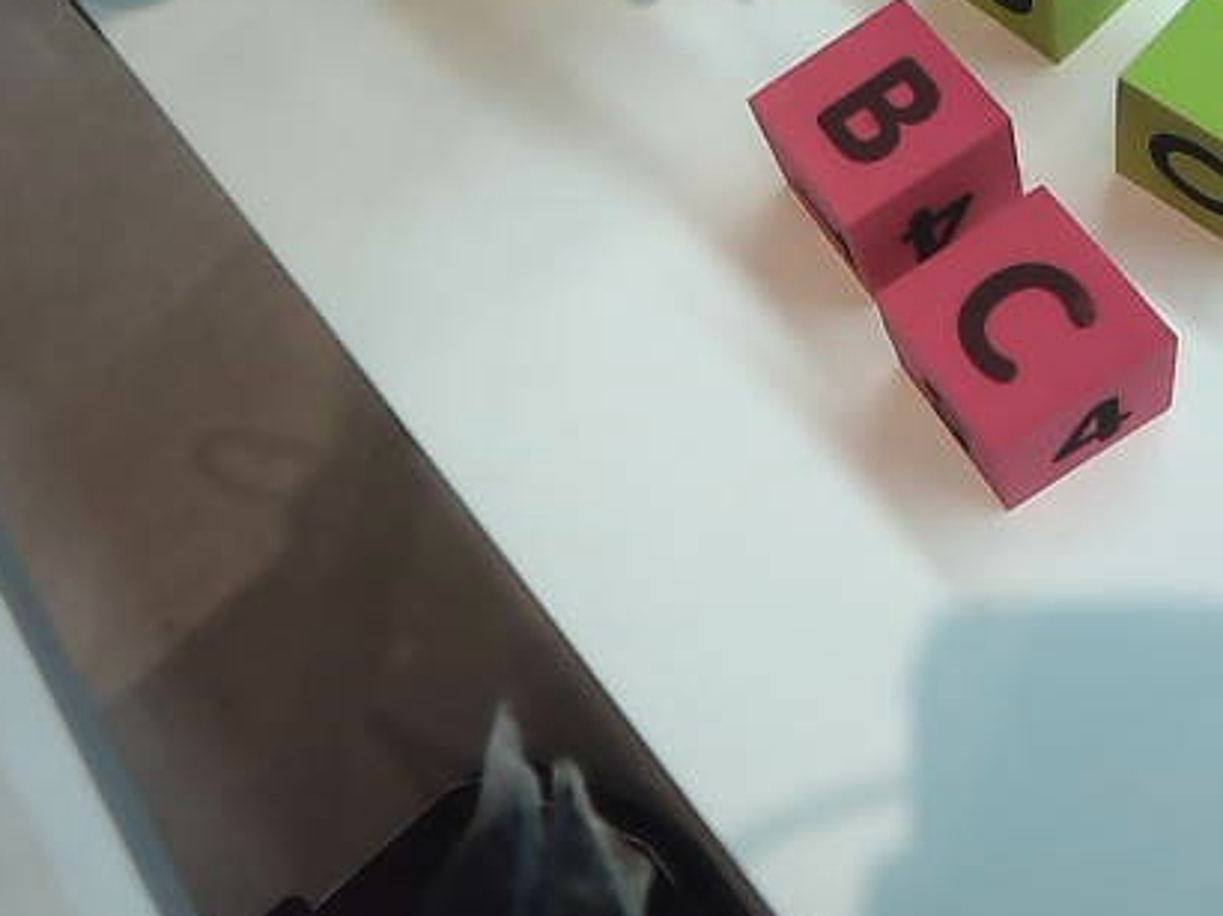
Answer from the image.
Query: Suppose the lens faces south horizontally: is the magenta block at 1030,344 more to the east or west of the image centre?
Result: West
Query: Suppose the arm on whichever side of the frame is closer handles the magenta block at 1030,344. Is that the left-side arm?
Result: No
